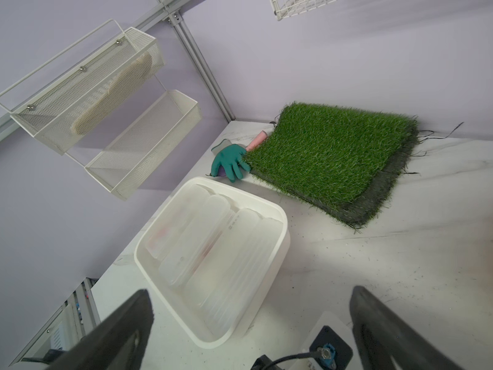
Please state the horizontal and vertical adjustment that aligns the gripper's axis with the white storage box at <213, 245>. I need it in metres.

You'd move 0.08 metres to the left and 0.25 metres down.

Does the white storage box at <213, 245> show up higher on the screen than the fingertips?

Yes.

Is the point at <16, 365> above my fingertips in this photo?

No.

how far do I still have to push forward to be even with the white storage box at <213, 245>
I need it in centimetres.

30 centimetres from the fingertips.

